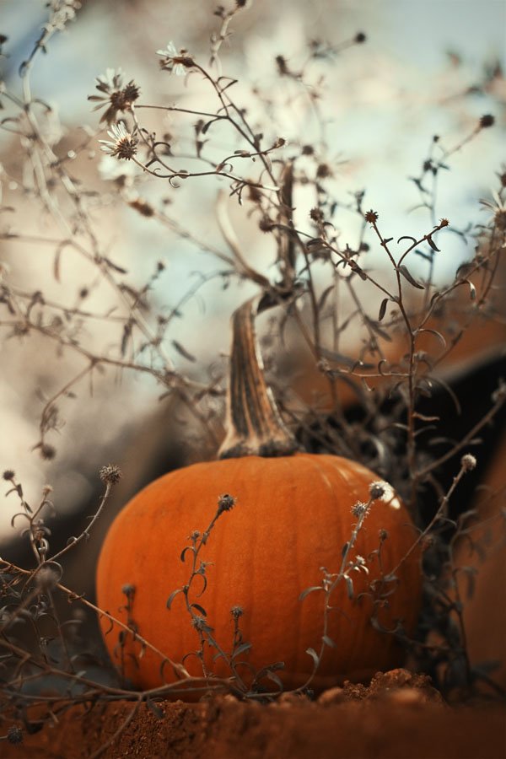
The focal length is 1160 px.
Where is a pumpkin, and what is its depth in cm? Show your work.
Position in the image: (262, 554)
Endpoints: (107, 540), (417, 567)
Size in pixels = sqrt((417 - 107)^2 + (567 - 540)^2) = 311 px
Real size ≈ 16.2 cm
Depth = focal length * real size / size in pixels = 1160 * 16.2 / 311 = 60.4 cm
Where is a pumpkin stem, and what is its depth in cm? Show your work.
Position in the image: (250, 396)
Endpoints: (240, 307), (259, 455)
Size in pixels = sqrt((259 - 240)^2 + (455 - 307)^2) = 149 px
Real size ≈ 8.5 cm
Depth = focal length * real size / size in pixels = 1160 * 8.5 / 149 = 66.2 cm
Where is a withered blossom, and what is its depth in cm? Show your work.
Position in the image: (114, 94)
Endpoints: (107, 123), (121, 69)
Size in pixels = sqrt((121 - 107)^2 + (123 - 69)^2) = 56 px
Real size ≈ 2.7 cm
Depth = focal length * real size / size in pixels = 1160 * 2.7 / 56 = 55.9 cm
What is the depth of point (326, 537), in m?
0.594
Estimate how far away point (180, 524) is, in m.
0.606
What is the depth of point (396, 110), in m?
0.879
